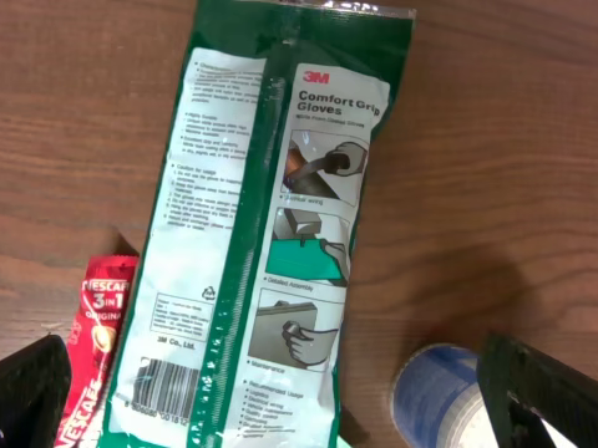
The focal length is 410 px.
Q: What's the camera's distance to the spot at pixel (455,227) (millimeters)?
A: 288
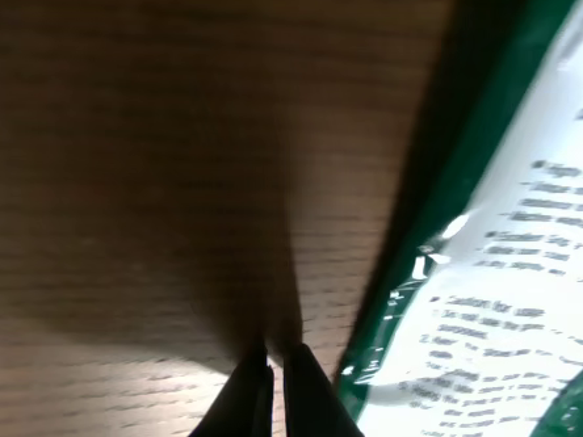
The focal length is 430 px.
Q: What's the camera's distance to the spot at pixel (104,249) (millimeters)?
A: 74
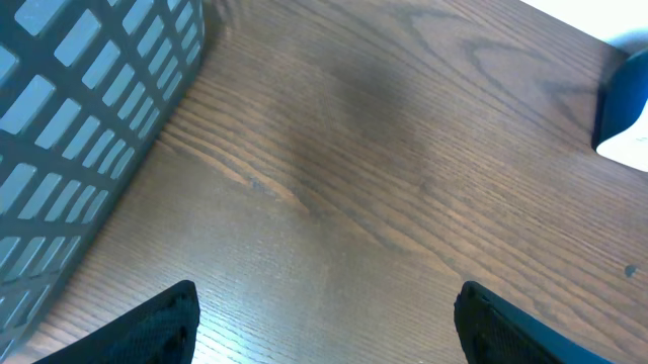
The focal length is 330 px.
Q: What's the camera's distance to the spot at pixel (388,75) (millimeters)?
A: 356
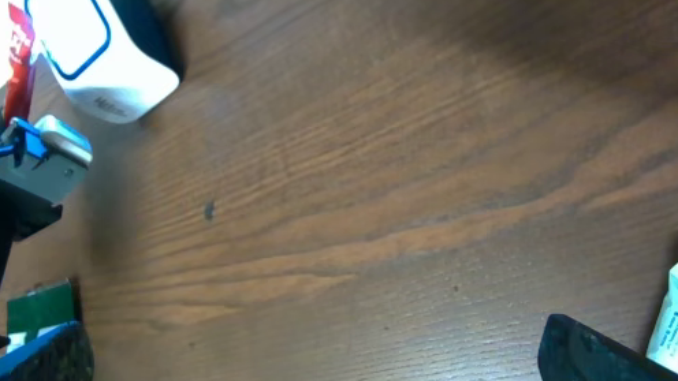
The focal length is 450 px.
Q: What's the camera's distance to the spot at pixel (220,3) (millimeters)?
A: 375
